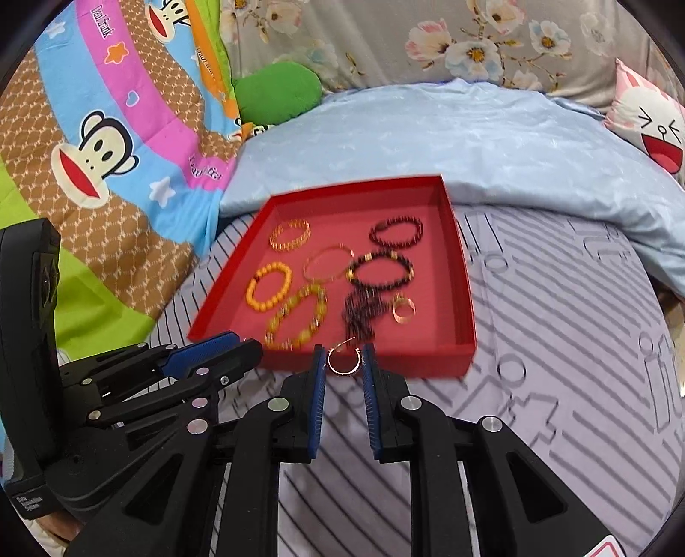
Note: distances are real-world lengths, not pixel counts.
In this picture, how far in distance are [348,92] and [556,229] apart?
3.082ft

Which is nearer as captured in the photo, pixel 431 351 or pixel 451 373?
pixel 431 351

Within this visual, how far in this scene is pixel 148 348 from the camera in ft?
0.45

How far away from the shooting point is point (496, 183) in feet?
0.92

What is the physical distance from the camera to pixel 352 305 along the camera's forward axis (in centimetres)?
24.8

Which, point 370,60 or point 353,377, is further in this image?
point 370,60

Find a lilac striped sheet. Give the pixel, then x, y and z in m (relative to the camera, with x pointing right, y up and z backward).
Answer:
(557, 386), at (0.168, -0.077, -0.148)

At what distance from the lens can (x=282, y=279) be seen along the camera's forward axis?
0.30 m

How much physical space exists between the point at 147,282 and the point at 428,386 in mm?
433

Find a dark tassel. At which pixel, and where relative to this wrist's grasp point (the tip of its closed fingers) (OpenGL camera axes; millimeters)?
(362,313), offset (16, 14, -109)

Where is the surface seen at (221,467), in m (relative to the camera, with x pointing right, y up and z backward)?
(-0.038, -0.056, -0.063)

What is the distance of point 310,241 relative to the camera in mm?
341

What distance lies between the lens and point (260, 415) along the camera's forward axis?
0.07 meters

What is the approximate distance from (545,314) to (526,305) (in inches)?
0.84

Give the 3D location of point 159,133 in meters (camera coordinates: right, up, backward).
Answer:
(-0.406, 0.342, -0.403)

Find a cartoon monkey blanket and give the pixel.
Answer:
(99,159)

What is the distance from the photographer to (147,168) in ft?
1.22

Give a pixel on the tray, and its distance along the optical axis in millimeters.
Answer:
(420, 364), 167 millimeters

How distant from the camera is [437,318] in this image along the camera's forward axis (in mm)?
221

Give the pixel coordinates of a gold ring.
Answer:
(403, 309)

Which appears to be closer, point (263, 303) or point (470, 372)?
point (470, 372)

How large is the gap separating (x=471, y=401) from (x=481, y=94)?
0.92 meters
